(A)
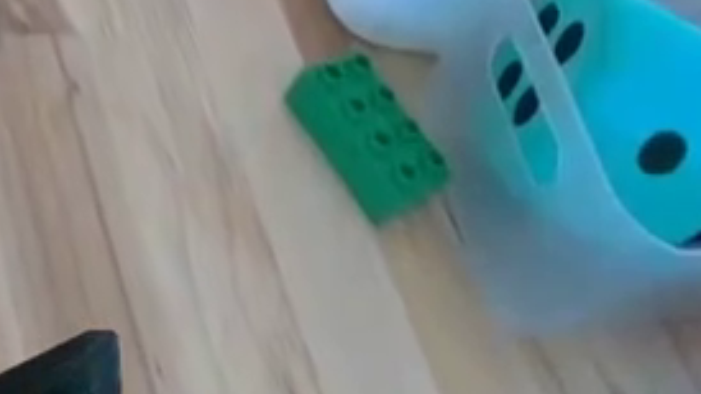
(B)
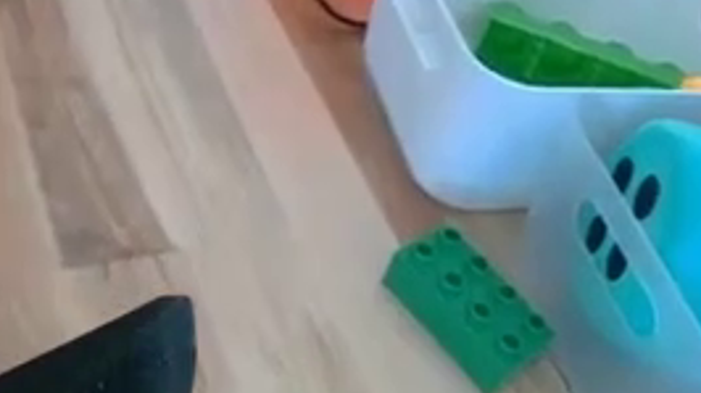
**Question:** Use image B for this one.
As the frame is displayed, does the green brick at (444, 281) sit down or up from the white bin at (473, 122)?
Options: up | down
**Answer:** down

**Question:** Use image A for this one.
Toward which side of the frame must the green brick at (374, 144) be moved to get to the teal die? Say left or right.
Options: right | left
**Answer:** right

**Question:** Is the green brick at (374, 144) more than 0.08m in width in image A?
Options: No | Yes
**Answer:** No

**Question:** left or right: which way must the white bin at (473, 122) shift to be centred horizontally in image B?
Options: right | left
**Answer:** left

